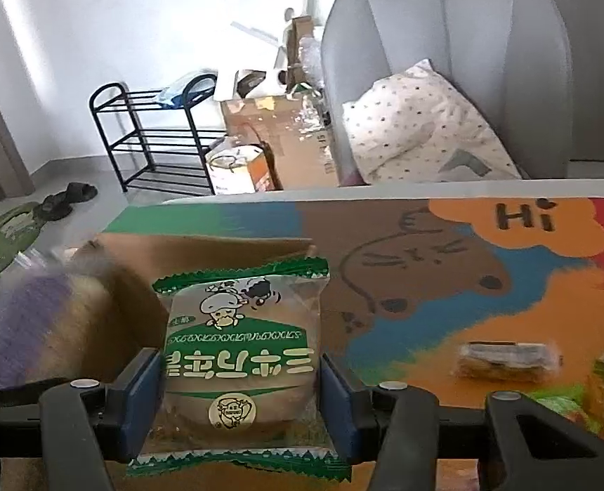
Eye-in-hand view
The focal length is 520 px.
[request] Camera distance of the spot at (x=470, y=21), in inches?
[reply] Around 34.9 inches.
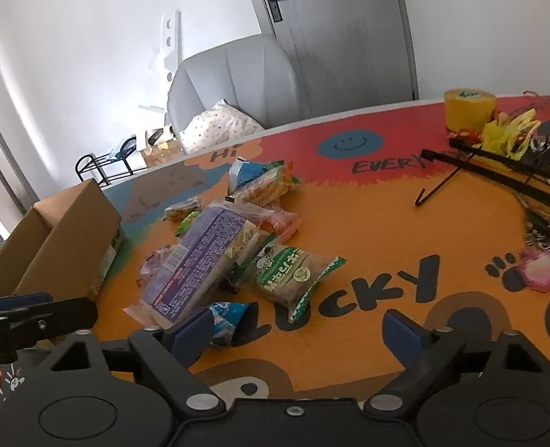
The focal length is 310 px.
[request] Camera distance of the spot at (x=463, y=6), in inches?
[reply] Around 31.8 inches.
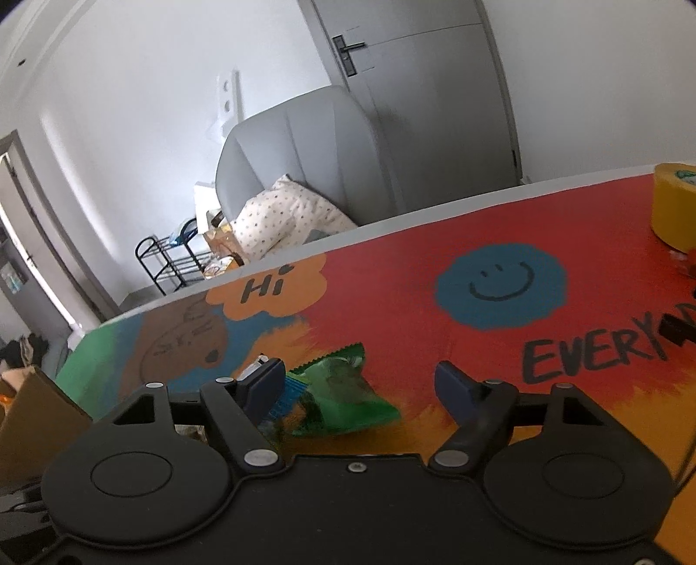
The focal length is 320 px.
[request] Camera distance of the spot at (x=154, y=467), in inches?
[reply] Around 1.8 inches.
